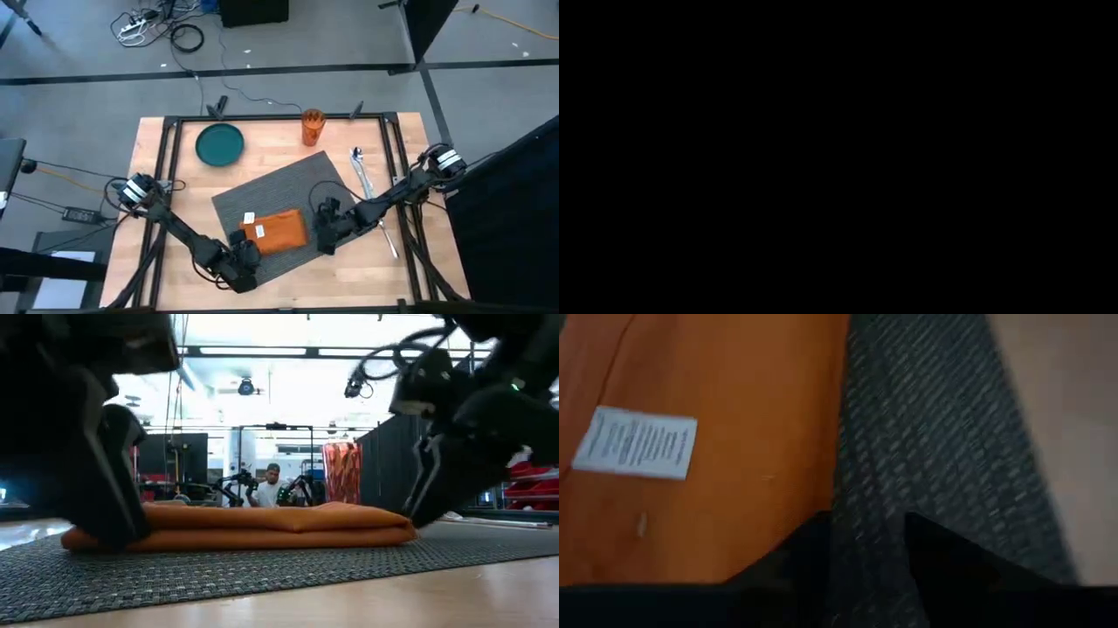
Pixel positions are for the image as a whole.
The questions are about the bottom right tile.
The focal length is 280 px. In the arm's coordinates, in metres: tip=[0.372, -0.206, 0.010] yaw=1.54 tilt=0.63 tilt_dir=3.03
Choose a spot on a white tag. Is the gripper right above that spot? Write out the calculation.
White tag: at (639, 444)
Going straight down, the gripper lands at: (864, 525)
Error right in the picture ≈ -0.099 m
Error up in the picture ≈ 0.035 m
Picture right, in the arm's axes = (cos(yaw), sin(yaw)) = (cos(1.54), sin(1.54)) = (0.031, 1.000)
Picture up, in the arm's axes = (-sin(yaw), cos(yaw)) = (-1.000, 0.031)
Move = error right × picture right + error up × picture up = -0.099 × (0.031, 1.000) + 0.035 × (-1.000, 0.031) = (-0.038, -0.098) m
New position = tip + move = (0.372, -0.206) + (-0.038, -0.098) = (0.334, -0.304) m
Length of the move = √((-0.038)² + (-0.098)²) = 0.105 m
Lined up (within 0.02 m)? 0.105 ≥ 0.02, so no
